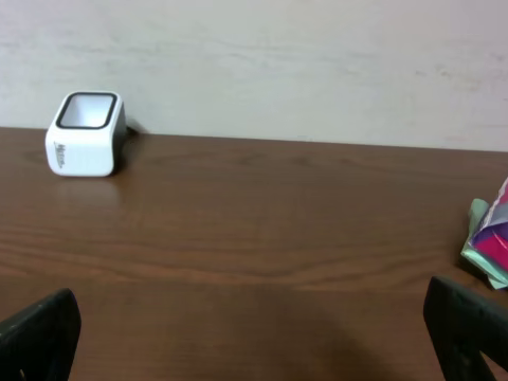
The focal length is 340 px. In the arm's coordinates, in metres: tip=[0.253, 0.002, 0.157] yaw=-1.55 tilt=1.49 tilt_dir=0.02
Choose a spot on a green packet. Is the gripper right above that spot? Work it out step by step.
Green packet: pixel (502, 280)
Going straight down, the gripper lands: below the picture
Gap right in the picture ~ 0.246 m
Gap up in the picture ~ 0.171 m
Picture right, in the arm's axes = (cos(yaw), sin(yaw)) = (cos(-1.55), sin(-1.55)) = (0.021, -1.000)
Picture up, in the arm's axes = (-sin(yaw), cos(yaw)) = (1.000, 0.021)
Move = gap right * picture right + gap up * picture up = 0.246 * (0.021, -1.000) + 0.171 * (1.000, 0.021) = (0.176, -0.242) m
New position = tip + move = (0.253, 0.002) + (0.176, -0.242) = (0.429, -0.240) m
Distance to move = sqrt(0.176**2 + (-0.242)**2) = 0.299 m
Lined up (within 0.02 m)? 0.299 >= 0.02, so no
